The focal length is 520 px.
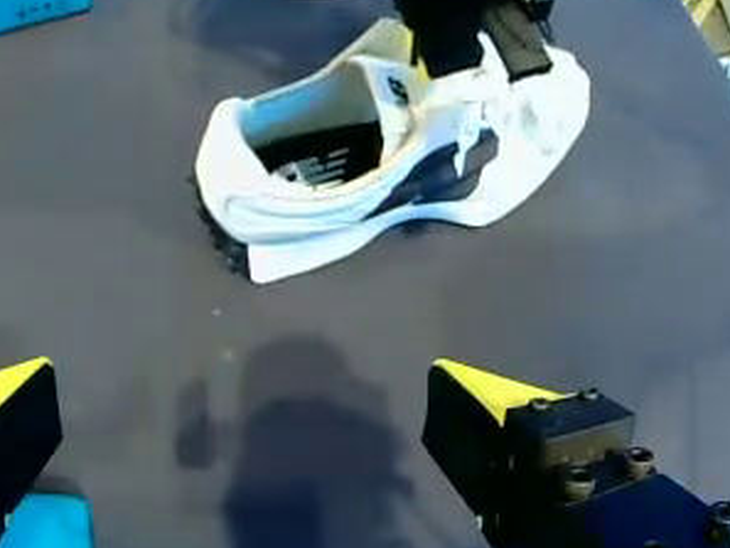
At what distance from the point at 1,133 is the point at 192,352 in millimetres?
245

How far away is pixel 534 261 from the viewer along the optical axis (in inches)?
13.99

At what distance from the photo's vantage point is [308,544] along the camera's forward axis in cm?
28.7

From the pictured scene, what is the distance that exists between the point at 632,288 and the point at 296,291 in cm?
24.9

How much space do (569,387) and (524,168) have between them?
0.149 meters

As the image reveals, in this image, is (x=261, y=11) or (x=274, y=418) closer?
(x=274, y=418)

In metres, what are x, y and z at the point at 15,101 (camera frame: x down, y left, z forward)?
(-0.137, 0.288, 0.344)

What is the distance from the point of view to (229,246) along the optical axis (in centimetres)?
33.1

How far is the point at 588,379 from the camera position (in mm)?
335

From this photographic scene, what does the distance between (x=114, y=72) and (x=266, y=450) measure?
12.32 inches

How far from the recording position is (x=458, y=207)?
1.090ft

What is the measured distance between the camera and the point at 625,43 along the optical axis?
432 millimetres

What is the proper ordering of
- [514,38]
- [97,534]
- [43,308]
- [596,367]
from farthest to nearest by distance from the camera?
1. [596,367]
2. [43,308]
3. [97,534]
4. [514,38]

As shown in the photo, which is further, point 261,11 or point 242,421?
point 261,11

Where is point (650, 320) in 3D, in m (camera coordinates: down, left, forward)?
(0.045, -0.218, 0.353)

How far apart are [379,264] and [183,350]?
137mm

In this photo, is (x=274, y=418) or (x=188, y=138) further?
(x=188, y=138)

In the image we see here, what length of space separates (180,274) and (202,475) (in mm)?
132

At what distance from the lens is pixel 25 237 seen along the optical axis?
1.034 ft

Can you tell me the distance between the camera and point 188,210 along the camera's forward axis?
0.337 metres

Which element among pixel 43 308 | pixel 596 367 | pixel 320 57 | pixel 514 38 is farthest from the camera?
pixel 320 57

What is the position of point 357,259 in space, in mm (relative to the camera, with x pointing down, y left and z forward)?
(-10, 5, 341)

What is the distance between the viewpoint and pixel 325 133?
31.4 cm
